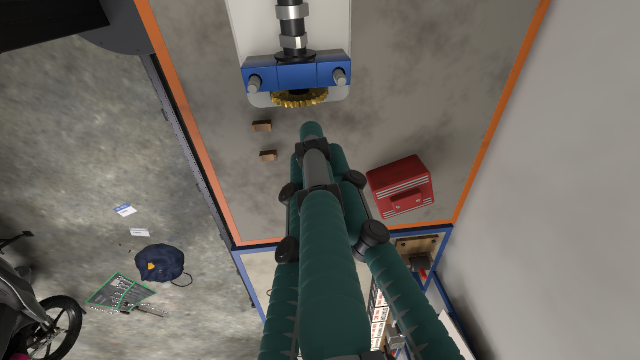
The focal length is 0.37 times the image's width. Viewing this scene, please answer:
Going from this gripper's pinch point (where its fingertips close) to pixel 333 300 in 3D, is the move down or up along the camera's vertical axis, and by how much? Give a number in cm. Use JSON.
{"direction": "down", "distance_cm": 4.2}

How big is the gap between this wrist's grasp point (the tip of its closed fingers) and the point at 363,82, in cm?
29.1

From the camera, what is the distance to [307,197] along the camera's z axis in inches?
3.77

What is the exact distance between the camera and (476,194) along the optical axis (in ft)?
1.92

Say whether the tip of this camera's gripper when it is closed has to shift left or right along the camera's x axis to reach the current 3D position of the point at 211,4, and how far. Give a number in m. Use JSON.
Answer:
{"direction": "left", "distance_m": 0.141}

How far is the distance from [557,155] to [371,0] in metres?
0.36

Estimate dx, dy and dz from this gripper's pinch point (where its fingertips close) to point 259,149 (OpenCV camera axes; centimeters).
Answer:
(-11.2, -4.1, 30.1)

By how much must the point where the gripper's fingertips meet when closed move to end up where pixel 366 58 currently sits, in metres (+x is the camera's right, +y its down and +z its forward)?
(0.075, -0.173, 0.218)

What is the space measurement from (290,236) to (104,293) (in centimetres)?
280.6

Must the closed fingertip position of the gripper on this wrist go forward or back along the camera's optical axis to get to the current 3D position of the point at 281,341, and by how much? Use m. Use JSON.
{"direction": "back", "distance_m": 0.078}

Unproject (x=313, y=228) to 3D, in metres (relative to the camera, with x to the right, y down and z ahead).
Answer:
(-0.002, 0.015, 0.077)

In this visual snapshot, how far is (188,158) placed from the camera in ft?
4.38

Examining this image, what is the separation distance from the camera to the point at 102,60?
3.456 ft

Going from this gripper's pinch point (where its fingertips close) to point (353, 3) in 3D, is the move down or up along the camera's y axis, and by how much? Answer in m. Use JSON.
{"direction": "up", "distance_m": 0.227}

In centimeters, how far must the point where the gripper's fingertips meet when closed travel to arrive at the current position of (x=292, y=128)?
29.4

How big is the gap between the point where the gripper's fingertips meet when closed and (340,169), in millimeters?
26

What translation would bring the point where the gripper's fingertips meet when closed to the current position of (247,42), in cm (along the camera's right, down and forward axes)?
(-5.6, -9.4, 2.9)

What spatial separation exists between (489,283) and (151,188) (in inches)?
65.40

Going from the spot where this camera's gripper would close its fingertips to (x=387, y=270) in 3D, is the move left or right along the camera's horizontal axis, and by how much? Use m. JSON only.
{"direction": "right", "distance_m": 0.032}

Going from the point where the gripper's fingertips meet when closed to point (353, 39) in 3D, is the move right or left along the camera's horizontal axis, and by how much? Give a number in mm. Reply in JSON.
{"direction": "right", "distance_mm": 53}
